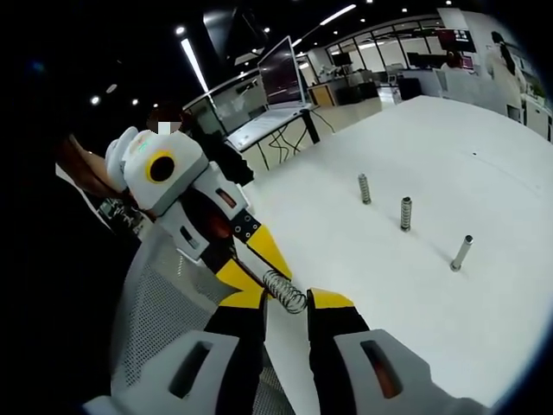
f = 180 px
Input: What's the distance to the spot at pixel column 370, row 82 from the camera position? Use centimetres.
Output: Approx. 362.9 cm
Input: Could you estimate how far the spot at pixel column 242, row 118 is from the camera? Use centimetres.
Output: Approx. 515.1 cm
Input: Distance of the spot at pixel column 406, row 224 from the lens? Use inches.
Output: Approx. 8.7 in
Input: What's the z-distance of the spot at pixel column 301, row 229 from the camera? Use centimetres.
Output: Approx. 33.5 cm
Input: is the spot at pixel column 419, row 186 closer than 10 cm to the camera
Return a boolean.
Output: False
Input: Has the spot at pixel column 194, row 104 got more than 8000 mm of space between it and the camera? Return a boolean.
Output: False
